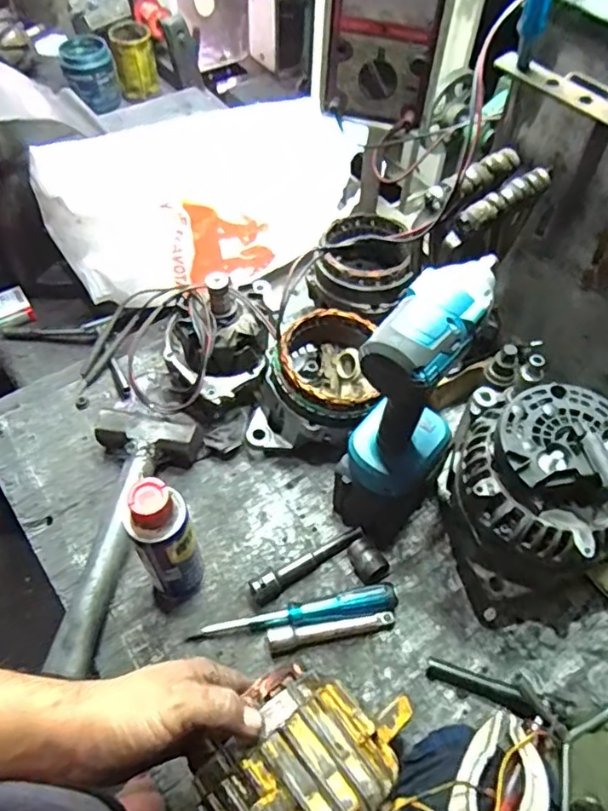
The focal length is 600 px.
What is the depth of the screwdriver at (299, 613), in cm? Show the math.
Edge pixels: (199, 632), (396, 594)
Physical size across the line of sight ~ 18.9 cm
Size in pixels = sqrt((396 - 199)**2 + (632 - 594)**2) = 201 px
Distance = focal length * physical size / size in pixels = 600 * 18.9 / 201 = 56.4 cm
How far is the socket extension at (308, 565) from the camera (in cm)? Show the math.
Edge pixels: (251, 600), (359, 529)
Physical size across the line of sight ~ 13.1 cm
Size in pixels = sqrt((359 - 251)**2 + (600 - 529)**2) = 129 px
Distance = focal length * physical size / size in pixels = 600 * 13.1 / 129 = 60.9 cm
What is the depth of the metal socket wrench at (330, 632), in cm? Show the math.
Edge pixels: (267, 645), (393, 614)
Physical size across the line of sight ~ 12.3 cm
Size in pixels = sqrt((393 - 267)**2 + (645 - 614)**2) = 130 px
Distance = focal length * physical size / size in pixels = 600 * 12.3 / 130 = 56.8 cm
